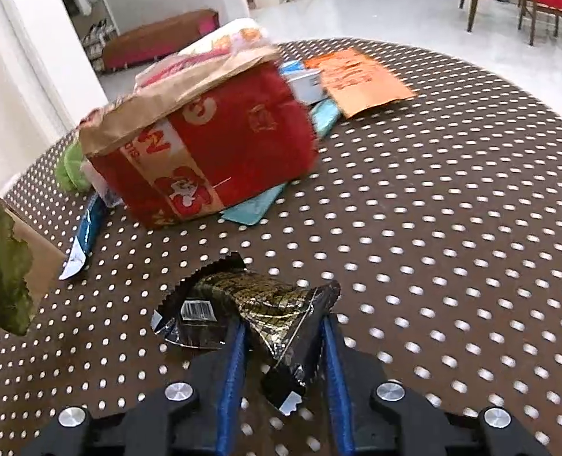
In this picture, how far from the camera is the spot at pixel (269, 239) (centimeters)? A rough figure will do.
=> 18
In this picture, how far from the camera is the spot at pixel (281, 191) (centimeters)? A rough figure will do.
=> 20
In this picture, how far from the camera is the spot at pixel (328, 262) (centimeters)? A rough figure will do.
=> 16
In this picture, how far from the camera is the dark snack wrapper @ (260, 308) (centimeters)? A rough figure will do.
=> 11
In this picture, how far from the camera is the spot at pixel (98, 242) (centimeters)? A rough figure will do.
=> 21
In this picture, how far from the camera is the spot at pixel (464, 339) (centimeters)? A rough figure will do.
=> 12
